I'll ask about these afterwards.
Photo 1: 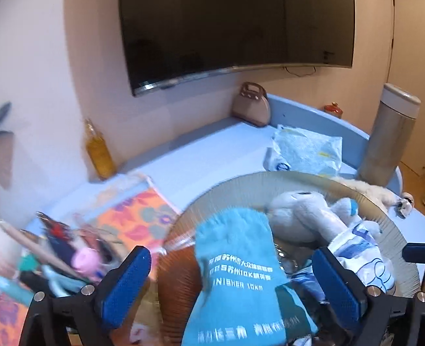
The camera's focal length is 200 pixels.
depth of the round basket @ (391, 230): 16.1 cm
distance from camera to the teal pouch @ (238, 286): 11.8 cm
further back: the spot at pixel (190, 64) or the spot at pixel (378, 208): The spot at pixel (190, 64)
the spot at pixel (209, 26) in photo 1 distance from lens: 29.0 cm
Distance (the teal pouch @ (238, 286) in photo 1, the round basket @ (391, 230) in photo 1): 20.2 cm
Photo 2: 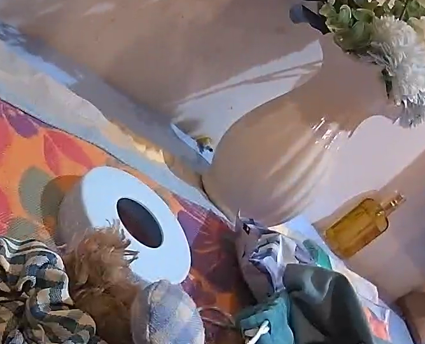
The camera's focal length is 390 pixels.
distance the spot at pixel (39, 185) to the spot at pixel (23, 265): 8.8 cm
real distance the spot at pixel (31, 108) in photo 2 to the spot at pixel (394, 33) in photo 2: 24.5 cm
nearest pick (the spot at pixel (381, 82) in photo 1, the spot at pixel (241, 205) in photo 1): The spot at pixel (241, 205) in photo 1
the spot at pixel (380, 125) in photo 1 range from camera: 22.5 cm
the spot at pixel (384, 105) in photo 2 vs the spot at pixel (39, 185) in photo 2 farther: The spot at pixel (384, 105) in photo 2
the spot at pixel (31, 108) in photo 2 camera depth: 20.6 cm
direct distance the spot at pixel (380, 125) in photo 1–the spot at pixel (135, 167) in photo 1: 46.2 cm
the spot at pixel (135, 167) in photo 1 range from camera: 40.5 cm
